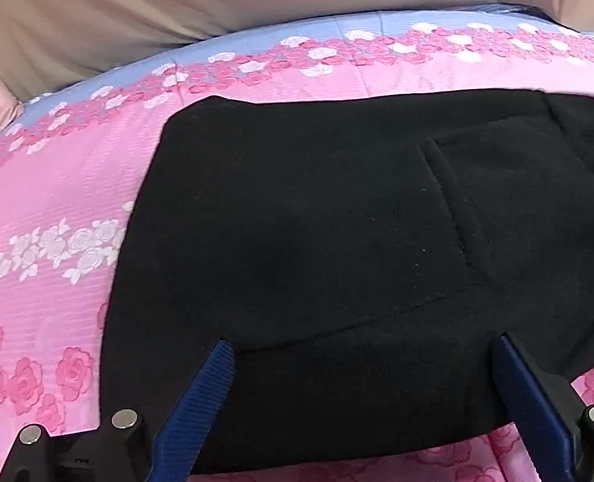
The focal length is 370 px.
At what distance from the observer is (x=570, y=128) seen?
0.164m

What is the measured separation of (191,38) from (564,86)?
0.551m

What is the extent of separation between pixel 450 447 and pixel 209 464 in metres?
0.100

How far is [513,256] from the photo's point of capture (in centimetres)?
12.6

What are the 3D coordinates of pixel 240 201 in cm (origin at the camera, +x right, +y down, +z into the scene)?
(-2.7, -1.9, 17.6)

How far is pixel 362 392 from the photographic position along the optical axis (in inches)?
4.36

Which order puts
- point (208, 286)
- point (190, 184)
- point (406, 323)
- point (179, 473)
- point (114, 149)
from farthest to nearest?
point (114, 149) > point (190, 184) > point (208, 286) > point (406, 323) > point (179, 473)

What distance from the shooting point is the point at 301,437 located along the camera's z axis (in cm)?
11.1

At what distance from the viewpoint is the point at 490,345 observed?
108 millimetres

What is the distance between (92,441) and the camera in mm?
64

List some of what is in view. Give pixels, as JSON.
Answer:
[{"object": "pink rose-print bedsheet", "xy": [31, 212]}]

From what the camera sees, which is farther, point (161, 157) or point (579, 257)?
point (161, 157)

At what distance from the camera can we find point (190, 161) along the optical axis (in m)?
0.214

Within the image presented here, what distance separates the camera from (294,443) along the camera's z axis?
11.1 cm

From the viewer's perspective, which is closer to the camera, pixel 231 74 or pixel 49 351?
pixel 49 351

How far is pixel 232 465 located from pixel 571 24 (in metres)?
0.783

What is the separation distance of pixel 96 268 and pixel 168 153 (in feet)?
0.321

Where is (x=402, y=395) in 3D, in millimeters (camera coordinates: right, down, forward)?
(32, 49, 107)
